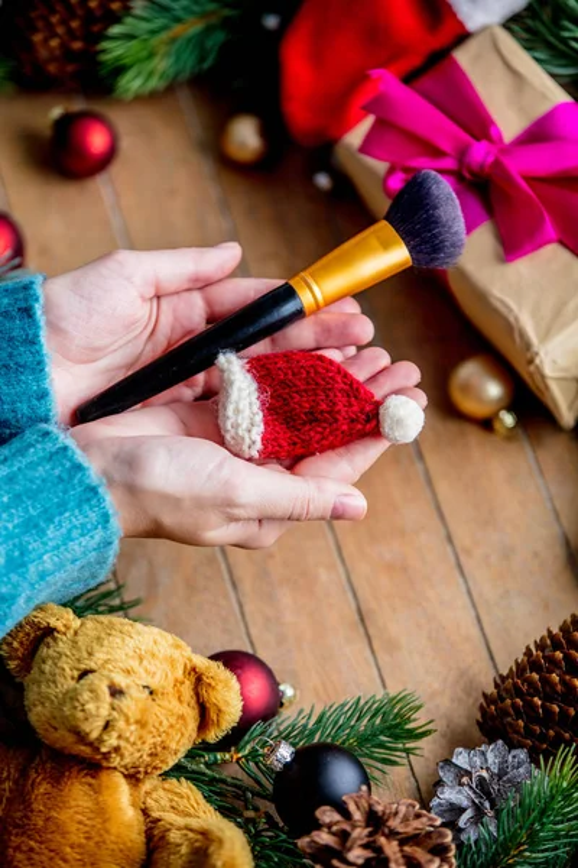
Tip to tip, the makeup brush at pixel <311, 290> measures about 18.6 cm.
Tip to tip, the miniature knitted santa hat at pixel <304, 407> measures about 8.7 cm.
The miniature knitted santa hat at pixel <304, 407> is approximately 4.4 cm in width.
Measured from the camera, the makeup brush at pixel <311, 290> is 62.6 cm away.
